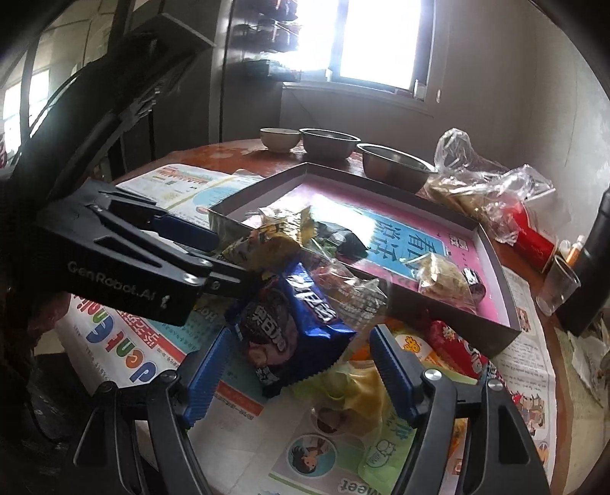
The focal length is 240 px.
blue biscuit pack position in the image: (290, 324)
